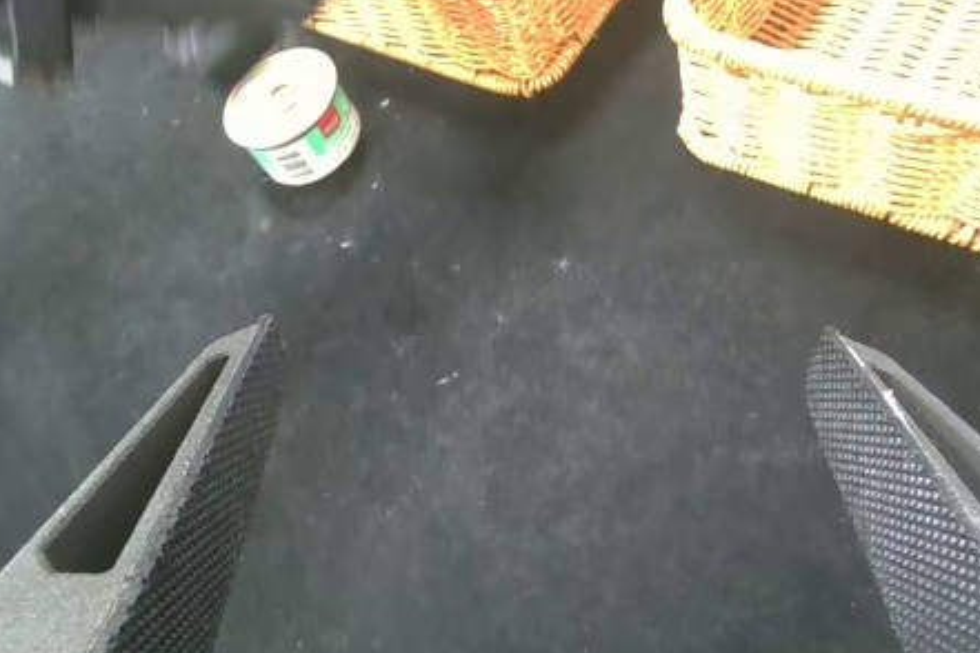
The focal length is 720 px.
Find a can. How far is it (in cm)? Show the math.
Pixel: (290, 114)
Edge pixels: (256, 156), (336, 76)
Apparent size = sqrt((336 - 256)**2 + (156 - 76)**2) = 113 px
Physical size ~ 5.9 cm
Distance = focal length * physical size / apparent size = 720 * 5.9 / 113 = 37.6 cm
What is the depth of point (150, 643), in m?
0.081
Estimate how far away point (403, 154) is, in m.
0.386
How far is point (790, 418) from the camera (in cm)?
26.9
